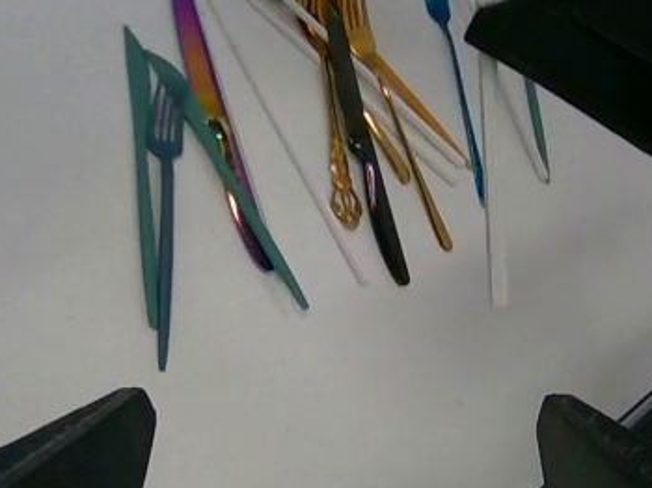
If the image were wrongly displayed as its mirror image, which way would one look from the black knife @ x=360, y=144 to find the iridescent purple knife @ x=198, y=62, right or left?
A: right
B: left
A: right
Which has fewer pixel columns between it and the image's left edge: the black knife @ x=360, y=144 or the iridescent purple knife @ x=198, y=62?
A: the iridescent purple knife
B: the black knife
A: the iridescent purple knife
